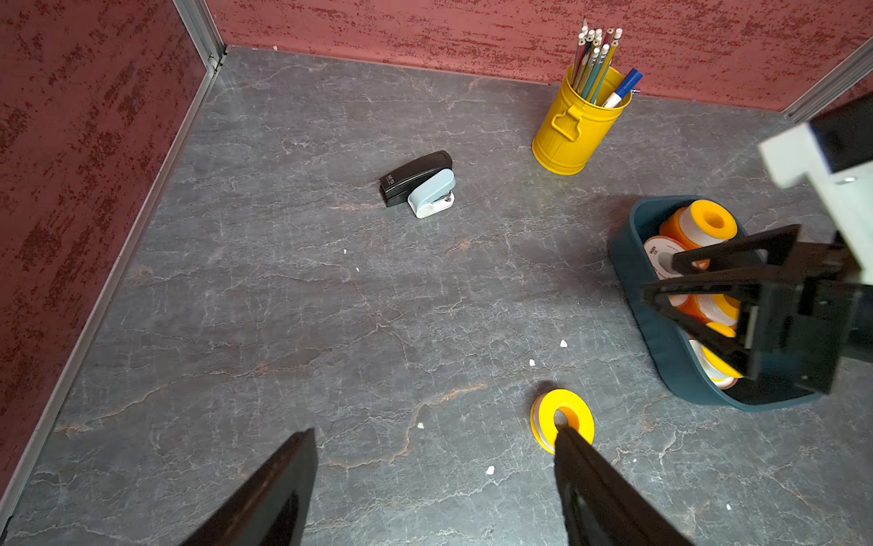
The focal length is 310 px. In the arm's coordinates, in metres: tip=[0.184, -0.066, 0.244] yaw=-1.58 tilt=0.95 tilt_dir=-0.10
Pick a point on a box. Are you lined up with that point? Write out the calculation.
Box: pixel (634, 265)
Spot straight below the gripper: (403, 441)
Gap right in the image ≈ 0.272 m
Gap up in the image ≈ 0.179 m
Image right, in the arm's axes = (cos(yaw), sin(yaw)) = (cos(-1.58), sin(-1.58)) = (-0.009, -1.000)
Image up, in the arm's axes = (-sin(yaw), cos(yaw)) = (1.000, -0.009)
Move = gap right * image right + gap up * image up = 0.272 * (-0.009, -1.000) + 0.179 * (1.000, -0.009) = (0.177, -0.274) m
Target = tip + move = (0.184, -0.066) + (0.177, -0.274) = (0.361, -0.340) m
Distance to move = sqrt(0.177^2 + (-0.274)^2) = 0.326 m
Lined up (within 0.02 m)? 0.326 >= 0.02, so no
